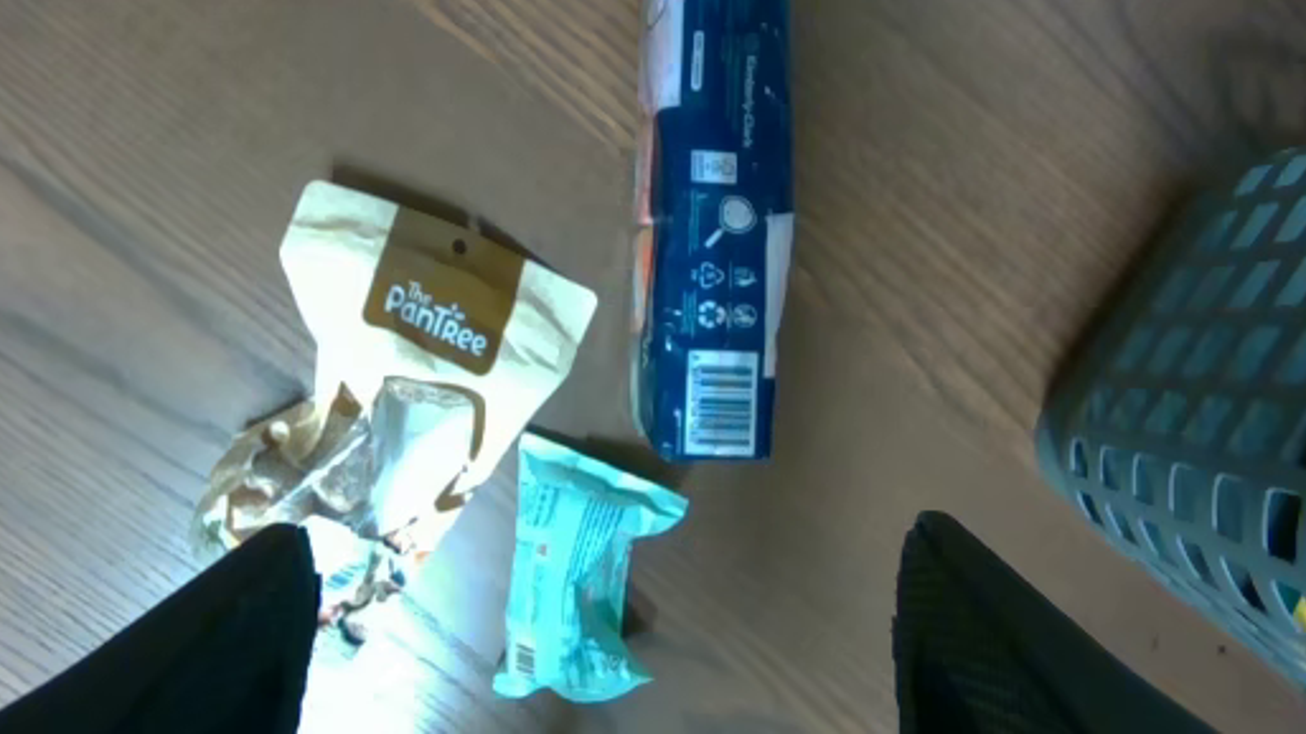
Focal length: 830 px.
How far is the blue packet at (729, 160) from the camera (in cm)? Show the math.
Physical size: about 6.8 cm
Opposite edges: (638, 158), (787, 162)
Size in the image = sqrt((787 - 638)^2 + (162 - 158)^2) = 149 px
Depth = focal length * physical size / size in the image = 830 * 6.8 / 149 = 37.9 cm
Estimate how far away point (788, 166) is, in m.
0.38
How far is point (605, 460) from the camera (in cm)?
43.2
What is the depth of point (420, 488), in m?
0.41
